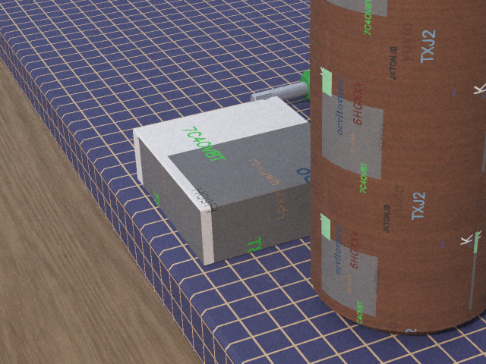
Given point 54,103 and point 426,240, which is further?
point 54,103

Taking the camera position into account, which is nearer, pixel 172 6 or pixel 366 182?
pixel 366 182

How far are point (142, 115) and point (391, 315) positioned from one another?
0.225m

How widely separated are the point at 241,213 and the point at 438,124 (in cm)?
11.2

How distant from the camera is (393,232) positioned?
0.339 m

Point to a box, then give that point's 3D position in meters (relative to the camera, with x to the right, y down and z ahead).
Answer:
(230, 177), at (-0.005, -0.002, 0.418)

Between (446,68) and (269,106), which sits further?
(269,106)

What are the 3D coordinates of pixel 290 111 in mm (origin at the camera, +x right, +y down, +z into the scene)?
(22, -33, 471)

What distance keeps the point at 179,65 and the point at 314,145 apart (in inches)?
10.08

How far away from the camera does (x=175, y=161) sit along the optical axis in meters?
0.432

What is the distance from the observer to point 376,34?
0.307m

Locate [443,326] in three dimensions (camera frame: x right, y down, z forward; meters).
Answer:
(0.072, 0.052, 0.359)

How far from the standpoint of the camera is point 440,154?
0.323m

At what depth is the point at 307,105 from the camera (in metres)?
0.539

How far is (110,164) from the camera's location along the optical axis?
1.605ft

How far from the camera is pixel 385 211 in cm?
33.6

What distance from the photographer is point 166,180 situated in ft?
1.411

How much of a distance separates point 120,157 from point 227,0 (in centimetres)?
23.1
